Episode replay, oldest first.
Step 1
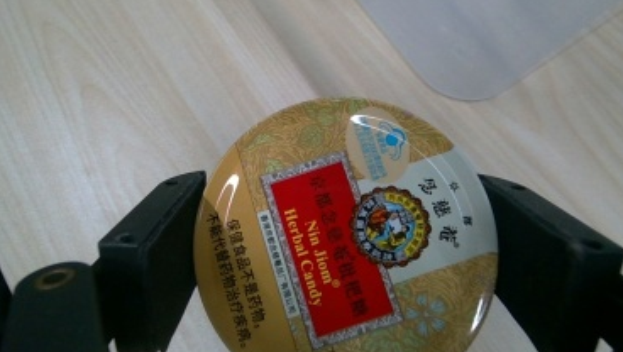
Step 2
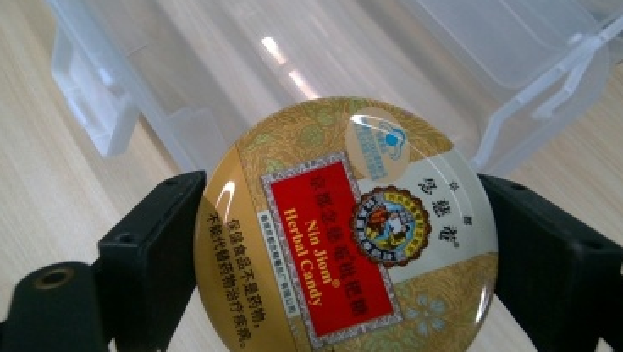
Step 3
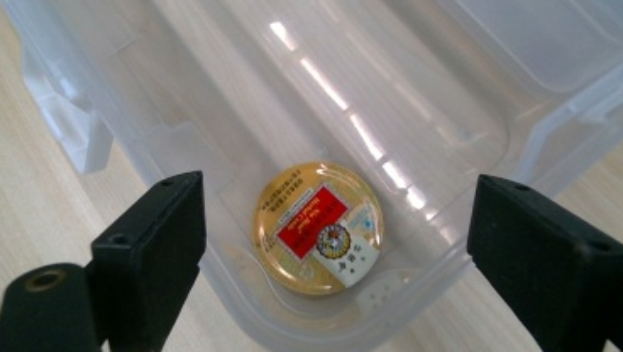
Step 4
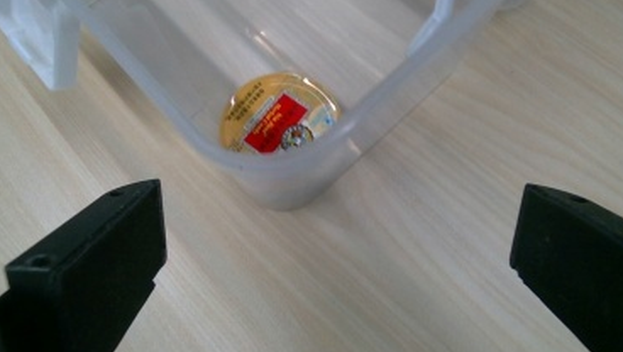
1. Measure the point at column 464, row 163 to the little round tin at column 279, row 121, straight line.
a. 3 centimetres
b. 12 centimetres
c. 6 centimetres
b.
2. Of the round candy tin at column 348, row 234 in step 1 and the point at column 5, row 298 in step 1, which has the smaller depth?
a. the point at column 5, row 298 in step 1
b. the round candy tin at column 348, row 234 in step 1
b.
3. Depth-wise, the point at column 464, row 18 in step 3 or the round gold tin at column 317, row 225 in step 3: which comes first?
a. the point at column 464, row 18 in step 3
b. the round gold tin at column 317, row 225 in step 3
b.
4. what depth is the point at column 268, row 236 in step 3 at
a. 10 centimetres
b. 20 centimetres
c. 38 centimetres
b.
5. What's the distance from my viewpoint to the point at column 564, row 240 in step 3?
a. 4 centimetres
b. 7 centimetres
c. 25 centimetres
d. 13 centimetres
b.
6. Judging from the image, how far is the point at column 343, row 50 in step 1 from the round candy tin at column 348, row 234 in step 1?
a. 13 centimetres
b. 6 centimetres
a.
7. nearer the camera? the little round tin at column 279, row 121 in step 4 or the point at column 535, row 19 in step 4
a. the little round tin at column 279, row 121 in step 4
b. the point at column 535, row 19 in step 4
a.
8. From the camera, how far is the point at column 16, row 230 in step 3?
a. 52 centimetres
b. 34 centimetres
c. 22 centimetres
c.
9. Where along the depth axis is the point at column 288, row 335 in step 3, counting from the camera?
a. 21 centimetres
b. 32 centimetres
a.
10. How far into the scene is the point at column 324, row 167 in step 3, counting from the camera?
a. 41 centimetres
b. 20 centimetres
b.
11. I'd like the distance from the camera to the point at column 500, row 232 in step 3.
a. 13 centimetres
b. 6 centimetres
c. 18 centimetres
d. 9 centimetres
d.
